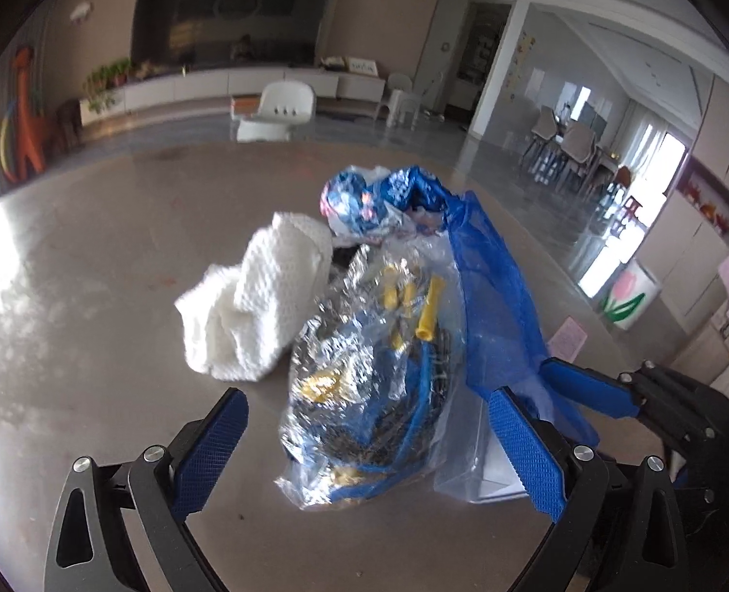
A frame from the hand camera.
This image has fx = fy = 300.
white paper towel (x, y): (x=263, y=307)
